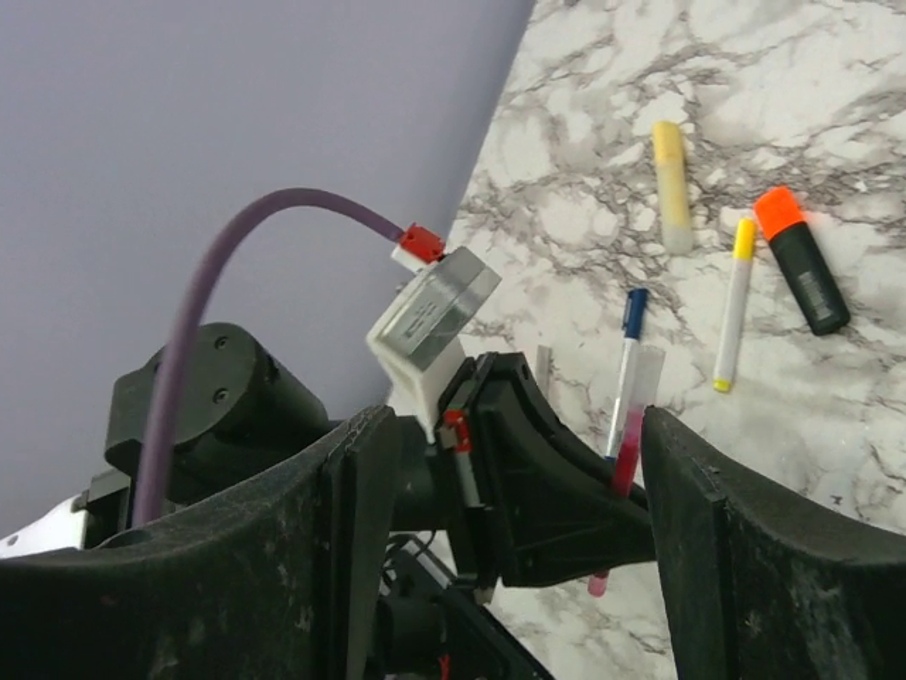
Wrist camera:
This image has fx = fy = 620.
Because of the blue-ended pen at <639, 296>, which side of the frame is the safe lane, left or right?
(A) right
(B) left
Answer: (B)
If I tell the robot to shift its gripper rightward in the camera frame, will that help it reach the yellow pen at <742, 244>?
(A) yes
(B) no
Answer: (A)
